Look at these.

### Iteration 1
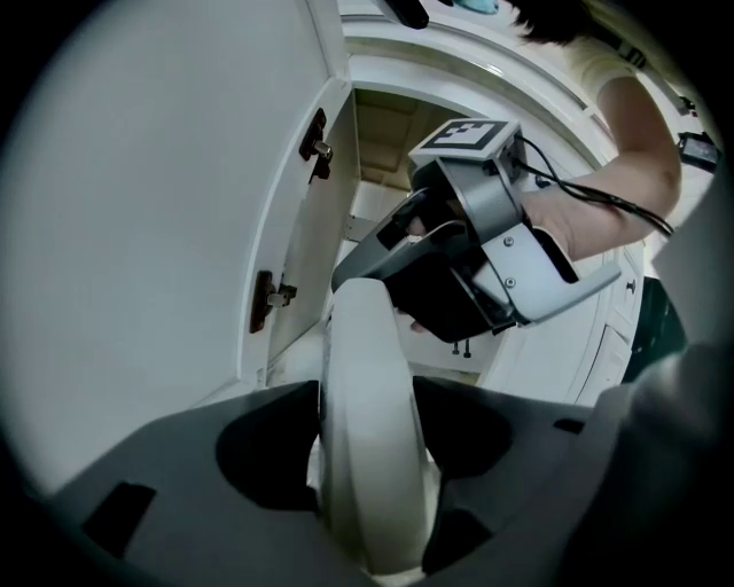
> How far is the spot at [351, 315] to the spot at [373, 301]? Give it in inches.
0.6 inches
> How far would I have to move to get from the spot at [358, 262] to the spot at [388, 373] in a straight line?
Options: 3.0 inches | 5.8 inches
3.0 inches
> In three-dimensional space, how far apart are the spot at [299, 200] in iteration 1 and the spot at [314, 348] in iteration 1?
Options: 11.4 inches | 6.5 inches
11.4 inches
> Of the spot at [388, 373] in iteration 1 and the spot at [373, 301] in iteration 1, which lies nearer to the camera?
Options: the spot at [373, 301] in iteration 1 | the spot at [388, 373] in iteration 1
the spot at [388, 373] in iteration 1

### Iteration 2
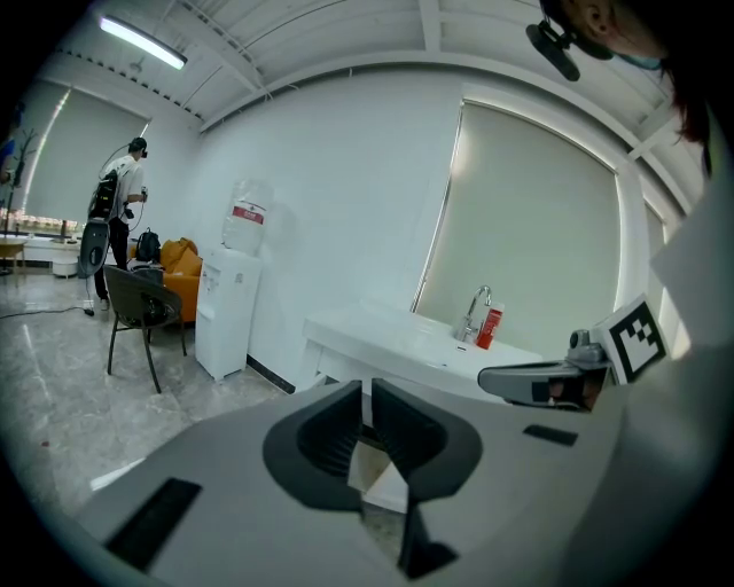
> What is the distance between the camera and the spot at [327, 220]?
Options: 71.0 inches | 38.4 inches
38.4 inches
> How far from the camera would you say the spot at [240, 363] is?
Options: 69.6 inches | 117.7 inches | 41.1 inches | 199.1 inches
41.1 inches
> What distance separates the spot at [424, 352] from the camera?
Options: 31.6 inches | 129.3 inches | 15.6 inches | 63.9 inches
15.6 inches
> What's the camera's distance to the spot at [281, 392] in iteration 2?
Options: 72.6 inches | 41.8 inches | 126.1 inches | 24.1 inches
41.8 inches
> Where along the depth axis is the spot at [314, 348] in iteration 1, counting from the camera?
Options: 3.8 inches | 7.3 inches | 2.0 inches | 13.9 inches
13.9 inches
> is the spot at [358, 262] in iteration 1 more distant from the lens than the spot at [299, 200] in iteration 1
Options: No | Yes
No
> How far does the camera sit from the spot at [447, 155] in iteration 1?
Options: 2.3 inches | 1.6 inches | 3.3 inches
3.3 inches
